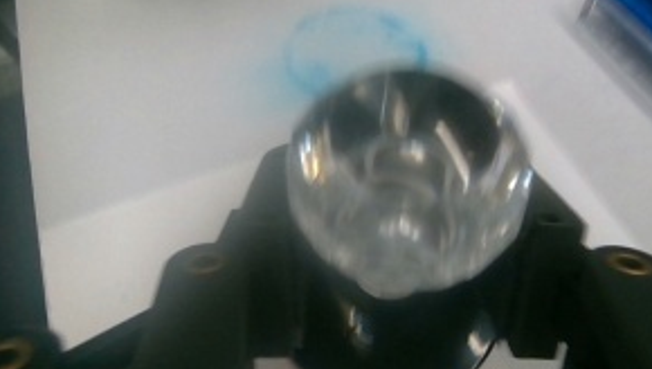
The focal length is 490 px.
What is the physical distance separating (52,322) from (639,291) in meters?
0.123

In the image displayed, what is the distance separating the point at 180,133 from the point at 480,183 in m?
0.099

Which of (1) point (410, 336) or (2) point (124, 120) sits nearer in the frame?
(1) point (410, 336)

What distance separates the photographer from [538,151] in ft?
0.470

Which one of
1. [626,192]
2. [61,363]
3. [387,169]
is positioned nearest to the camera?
[61,363]

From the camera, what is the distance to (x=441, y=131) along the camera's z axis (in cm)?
8.4

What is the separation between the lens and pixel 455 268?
76 mm

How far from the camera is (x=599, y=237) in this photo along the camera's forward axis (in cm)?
12.8

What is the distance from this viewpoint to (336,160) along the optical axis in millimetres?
83

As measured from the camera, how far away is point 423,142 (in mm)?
84

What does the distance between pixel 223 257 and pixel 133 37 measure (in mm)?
128

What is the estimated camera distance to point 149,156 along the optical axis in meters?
0.145

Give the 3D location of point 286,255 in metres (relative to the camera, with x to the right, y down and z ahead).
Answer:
(-0.006, 0.011, 0.077)

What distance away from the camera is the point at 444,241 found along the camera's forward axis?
0.077 m

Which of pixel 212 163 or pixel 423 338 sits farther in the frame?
pixel 212 163

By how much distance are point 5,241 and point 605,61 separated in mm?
214

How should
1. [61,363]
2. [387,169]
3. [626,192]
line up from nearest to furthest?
[61,363] → [387,169] → [626,192]

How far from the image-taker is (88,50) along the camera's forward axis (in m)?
0.169

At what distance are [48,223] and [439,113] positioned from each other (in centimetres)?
11.0

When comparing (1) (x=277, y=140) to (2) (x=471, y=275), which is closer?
(2) (x=471, y=275)

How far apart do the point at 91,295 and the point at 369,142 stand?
0.275 feet

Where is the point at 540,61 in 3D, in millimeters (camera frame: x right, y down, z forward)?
(73, -42, 162)

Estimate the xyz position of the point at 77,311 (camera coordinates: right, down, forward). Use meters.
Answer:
(-0.060, 0.031, 0.122)
